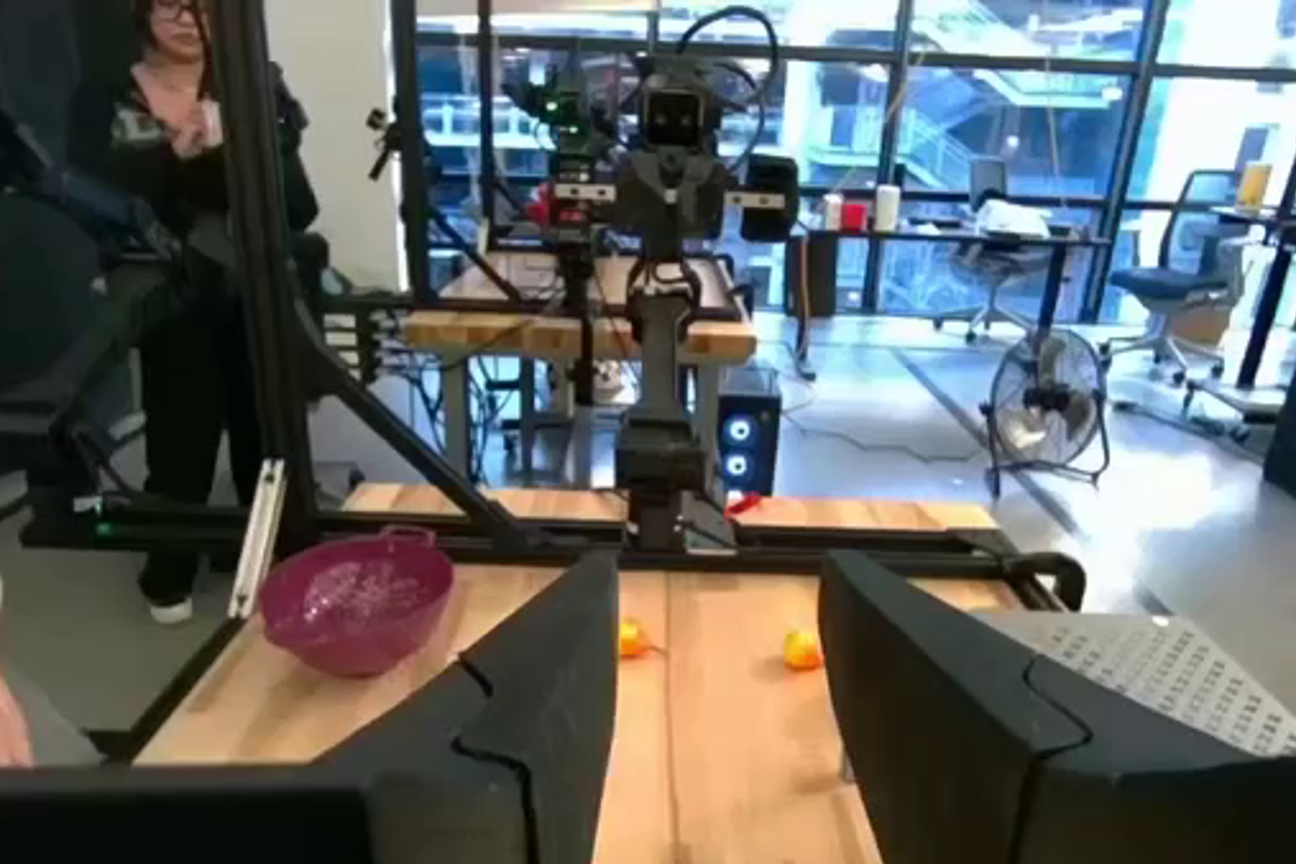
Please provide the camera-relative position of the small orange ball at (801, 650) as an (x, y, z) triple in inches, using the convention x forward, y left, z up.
(27.4, -4.7, -6.4)

